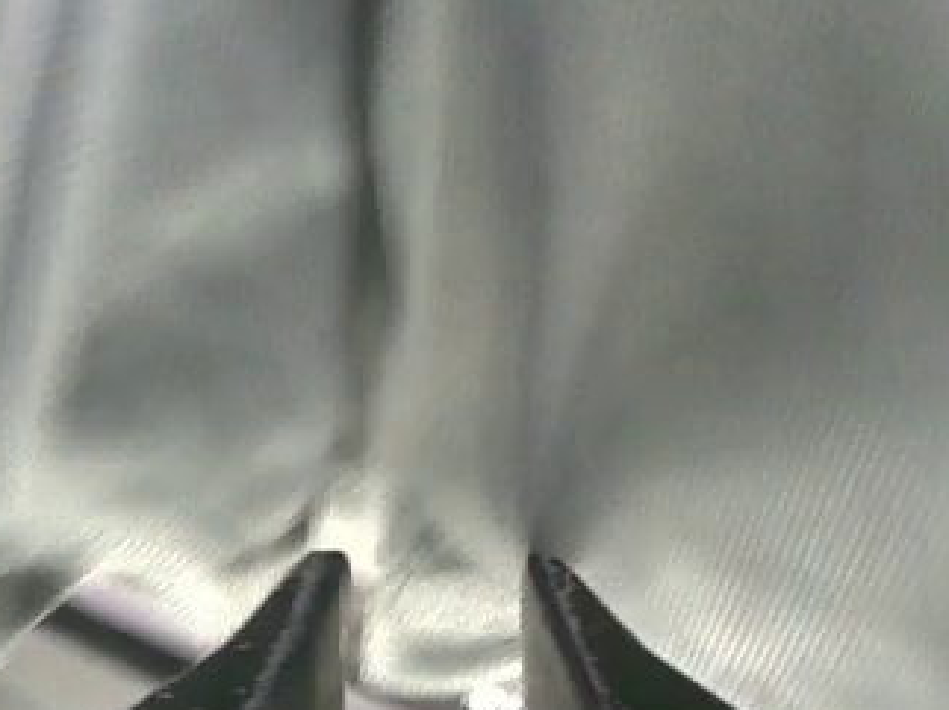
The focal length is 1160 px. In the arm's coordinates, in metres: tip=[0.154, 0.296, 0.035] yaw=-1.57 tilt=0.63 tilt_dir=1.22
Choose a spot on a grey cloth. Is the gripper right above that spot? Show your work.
Grey cloth: pixel (823, 128)
Spot straight below the gripper: (483, 529)
Offset right in the picture ≈ 0.031 m
Offset up in the picture ≈ 0.060 m
Picture right, in the arm's axes = (cos(yaw), sin(yaw)) = (cos(-1.57), sin(-1.57)) = (0.001, -1.000)
Picture up, in the arm's axes = (-sin(yaw), cos(yaw)) = (1.000, 0.001)
Move = offset right · picture right + offset up · picture up = 0.031 · (0.001, -1.000) + 0.060 · (1.000, 0.001) = (0.060, -0.031) m
Goal = tip + move = (0.154, 0.296) + (0.060, -0.031) = (0.214, 0.265) m
Length of the move = √(0.060² + (-0.031)²) = 0.068 m
Lined up (within 0.02 m)? 0.068 ≥ 0.02, so no
